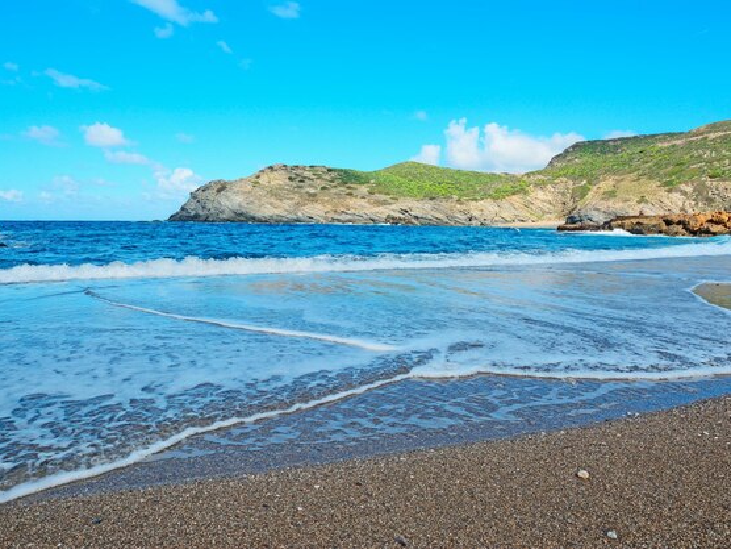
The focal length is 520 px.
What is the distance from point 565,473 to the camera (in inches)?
125

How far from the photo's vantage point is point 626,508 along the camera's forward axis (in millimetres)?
2722

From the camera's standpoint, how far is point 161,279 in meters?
15.2

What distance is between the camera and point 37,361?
19.0 ft

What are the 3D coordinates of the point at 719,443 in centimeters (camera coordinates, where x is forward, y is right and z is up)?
(364, 245, -117)

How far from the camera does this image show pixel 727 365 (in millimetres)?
5823

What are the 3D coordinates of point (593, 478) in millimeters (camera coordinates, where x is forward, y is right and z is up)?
(3103, 1347, -1204)

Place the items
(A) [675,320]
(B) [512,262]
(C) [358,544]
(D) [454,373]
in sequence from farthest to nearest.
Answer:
(B) [512,262]
(A) [675,320]
(D) [454,373]
(C) [358,544]

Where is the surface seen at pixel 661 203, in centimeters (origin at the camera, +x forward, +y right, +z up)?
(7343, 4141, 991)

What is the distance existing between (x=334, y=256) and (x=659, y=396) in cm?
1885

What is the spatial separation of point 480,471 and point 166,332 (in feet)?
18.0

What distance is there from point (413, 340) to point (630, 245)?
1347 inches

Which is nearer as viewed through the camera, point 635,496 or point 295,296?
point 635,496

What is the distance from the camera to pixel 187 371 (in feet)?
17.9

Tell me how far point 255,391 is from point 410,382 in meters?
1.51

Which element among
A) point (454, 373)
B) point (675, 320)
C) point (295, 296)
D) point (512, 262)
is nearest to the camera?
point (454, 373)

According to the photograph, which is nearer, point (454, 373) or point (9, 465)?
point (9, 465)

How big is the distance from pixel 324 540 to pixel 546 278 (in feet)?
46.5

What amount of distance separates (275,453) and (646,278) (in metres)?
14.9

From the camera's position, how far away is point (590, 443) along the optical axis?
3.67m

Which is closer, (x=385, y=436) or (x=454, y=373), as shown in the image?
(x=385, y=436)

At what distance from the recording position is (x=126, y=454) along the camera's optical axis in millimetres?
3511

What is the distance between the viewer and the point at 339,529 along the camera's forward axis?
2546mm
